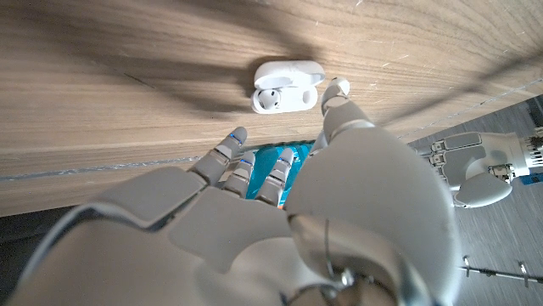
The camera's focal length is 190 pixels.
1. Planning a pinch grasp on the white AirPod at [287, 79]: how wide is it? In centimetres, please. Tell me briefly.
Around 5.3 cm, I'd say.
